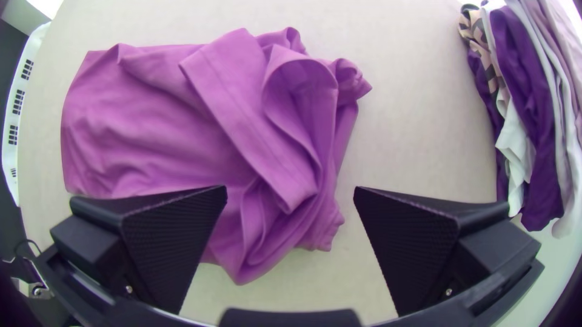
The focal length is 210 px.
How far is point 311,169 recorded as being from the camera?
0.379 ft

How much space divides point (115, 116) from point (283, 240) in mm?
162

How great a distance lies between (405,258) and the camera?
2.30 inches

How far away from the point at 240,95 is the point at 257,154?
0.034 meters

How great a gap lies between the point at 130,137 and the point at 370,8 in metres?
0.263

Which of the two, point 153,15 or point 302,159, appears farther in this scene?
point 153,15

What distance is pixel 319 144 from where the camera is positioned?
0.118 metres

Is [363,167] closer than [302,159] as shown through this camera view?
No

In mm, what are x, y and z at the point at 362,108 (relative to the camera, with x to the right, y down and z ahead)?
(63, -27, 177)

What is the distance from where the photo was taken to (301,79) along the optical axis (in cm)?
11.8

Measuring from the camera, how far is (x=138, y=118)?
5.03 inches

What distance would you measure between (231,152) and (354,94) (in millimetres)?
100

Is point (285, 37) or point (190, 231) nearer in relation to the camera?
point (190, 231)

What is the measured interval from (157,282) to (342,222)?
0.433ft

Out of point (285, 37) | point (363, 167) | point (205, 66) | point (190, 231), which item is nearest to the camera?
point (190, 231)

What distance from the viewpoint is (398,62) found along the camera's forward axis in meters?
0.183

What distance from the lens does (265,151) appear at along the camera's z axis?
10.9cm

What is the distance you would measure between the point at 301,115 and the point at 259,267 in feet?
0.325

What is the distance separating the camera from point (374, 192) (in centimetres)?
8.3

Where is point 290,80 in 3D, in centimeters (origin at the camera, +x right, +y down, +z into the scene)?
(-0.1, -3.4, 11.9)

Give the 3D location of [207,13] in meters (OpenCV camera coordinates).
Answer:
(-0.090, -0.133, 0.179)

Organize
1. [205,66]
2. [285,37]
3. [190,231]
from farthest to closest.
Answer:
[285,37], [205,66], [190,231]

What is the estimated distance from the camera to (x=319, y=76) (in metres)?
0.113
